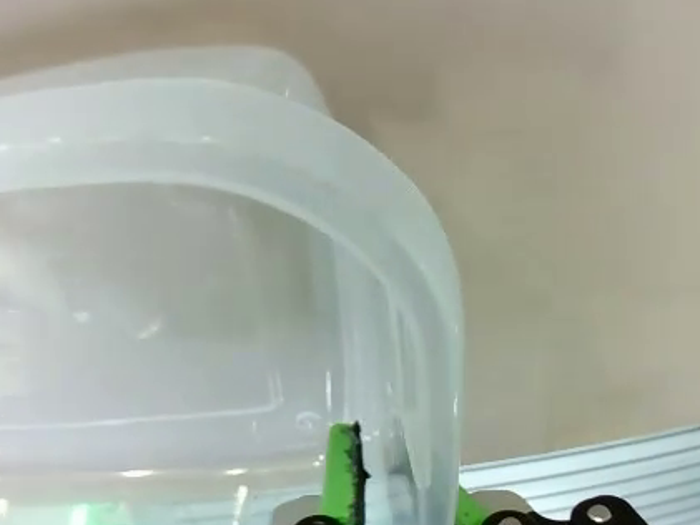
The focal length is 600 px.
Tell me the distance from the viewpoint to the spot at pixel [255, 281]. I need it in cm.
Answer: About 17.4 cm.
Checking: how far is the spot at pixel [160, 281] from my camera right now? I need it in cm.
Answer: About 17.4 cm.
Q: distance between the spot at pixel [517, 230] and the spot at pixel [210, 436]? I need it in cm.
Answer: About 13.0 cm.
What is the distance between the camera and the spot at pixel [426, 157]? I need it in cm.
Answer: About 17.2 cm.
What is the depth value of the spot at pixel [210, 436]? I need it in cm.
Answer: About 21.0 cm.
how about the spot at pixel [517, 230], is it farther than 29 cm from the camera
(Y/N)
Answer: N.
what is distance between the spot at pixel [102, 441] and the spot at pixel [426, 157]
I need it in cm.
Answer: About 15.8 cm.
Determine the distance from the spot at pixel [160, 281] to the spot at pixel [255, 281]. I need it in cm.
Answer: About 2.9 cm.
